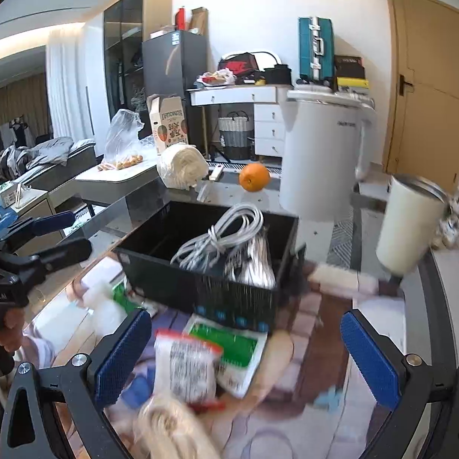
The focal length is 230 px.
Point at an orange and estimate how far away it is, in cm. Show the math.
Location: (255, 176)
Opposite edges: (244, 167), (264, 187)
Apparent span = √((264 − 244)² + (187 − 167)²) = 28 px
True span ≈ 5.8 cm
Depth = focal length × true span ÷ apparent span = 230 × 5.8 ÷ 28 = 47.6 cm
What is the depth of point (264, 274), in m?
0.221
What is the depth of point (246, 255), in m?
0.248
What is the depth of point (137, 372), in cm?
18.1
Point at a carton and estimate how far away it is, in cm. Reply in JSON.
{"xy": [167, 120], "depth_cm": 106.5}
